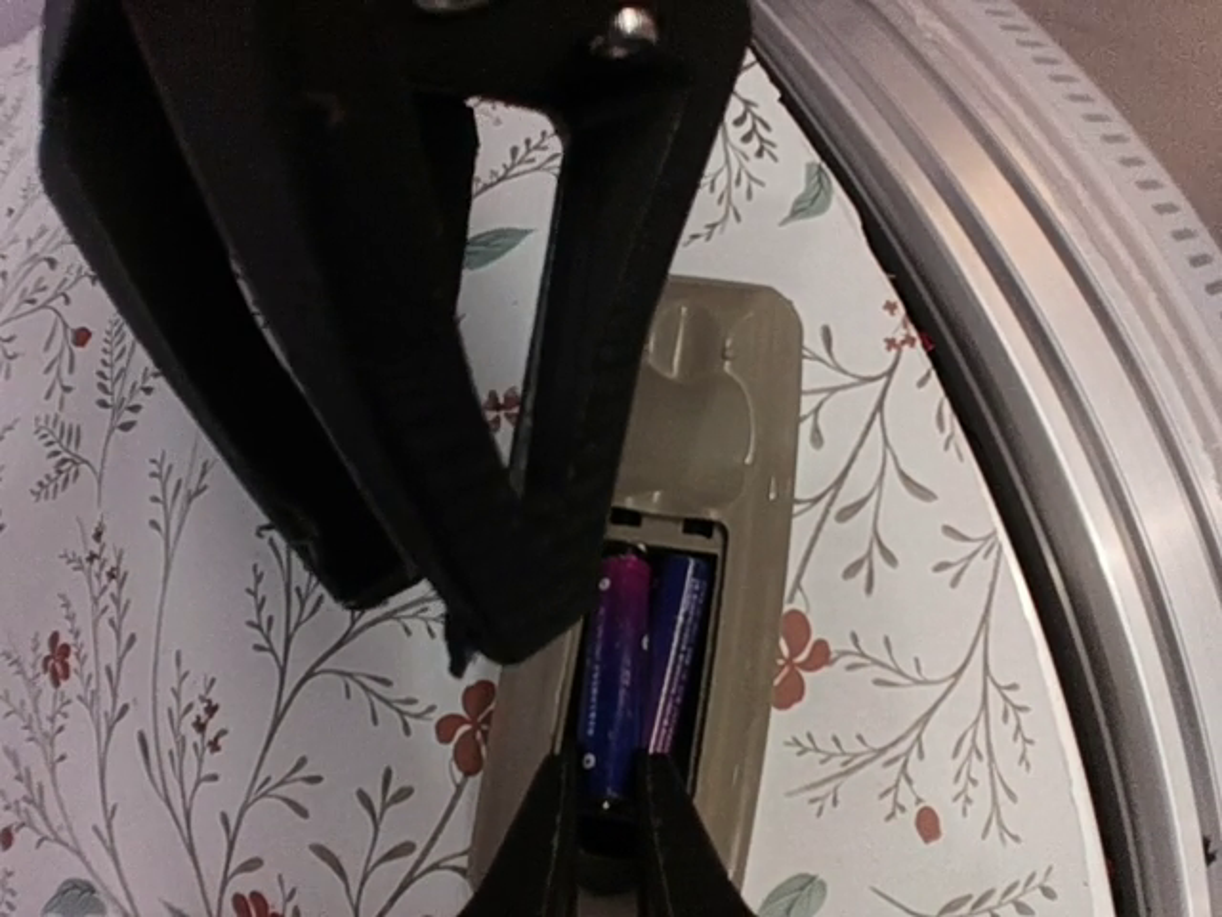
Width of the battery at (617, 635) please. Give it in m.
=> 0.010
